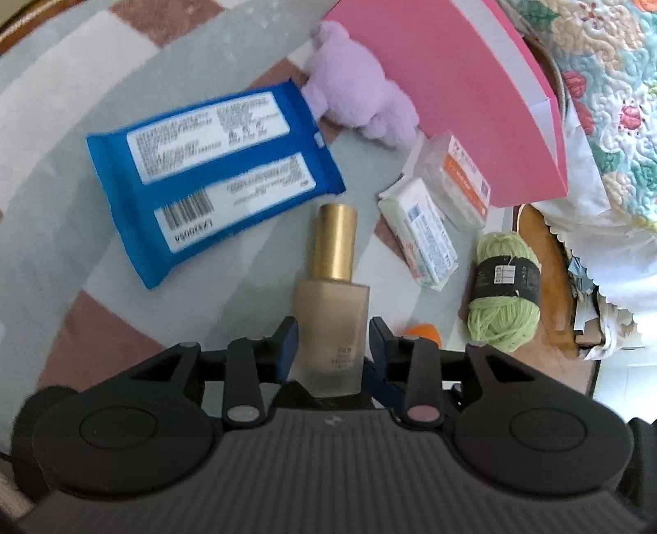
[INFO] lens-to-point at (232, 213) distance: 15.0cm
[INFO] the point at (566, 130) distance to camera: 33.4cm
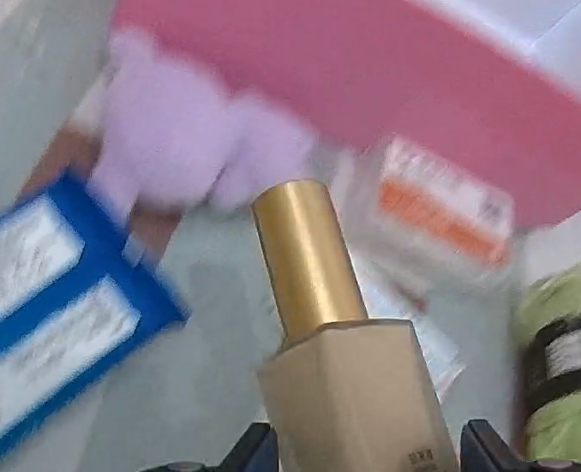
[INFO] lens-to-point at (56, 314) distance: 23.2cm
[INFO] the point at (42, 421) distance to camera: 21.7cm
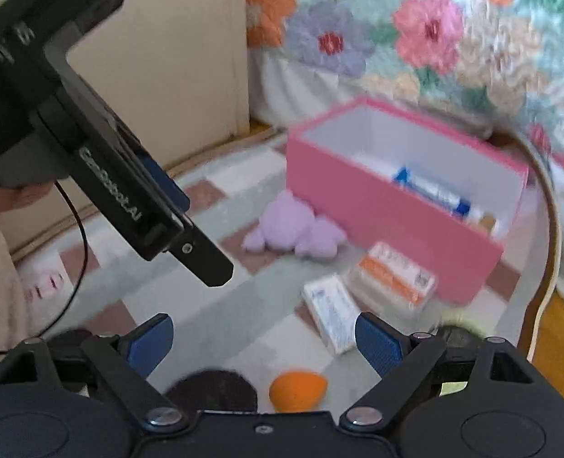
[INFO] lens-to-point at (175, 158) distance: 53.7cm
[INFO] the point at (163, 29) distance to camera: 39.7cm
